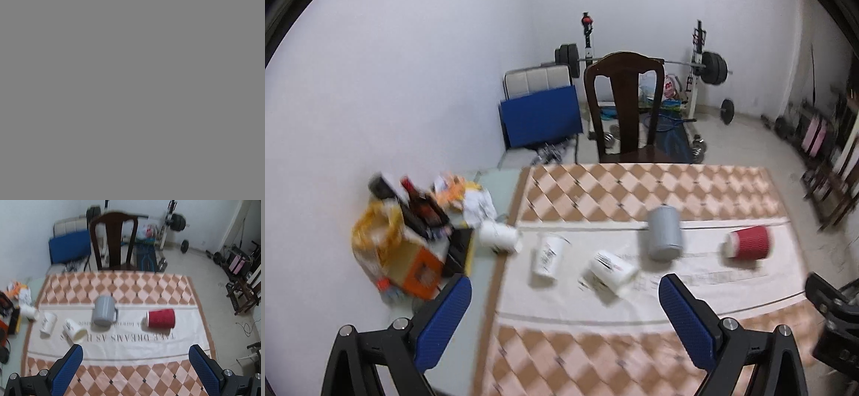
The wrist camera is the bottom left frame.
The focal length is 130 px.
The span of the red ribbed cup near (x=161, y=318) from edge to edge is 0.11 m.
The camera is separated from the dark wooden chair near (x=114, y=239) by 0.99 m.
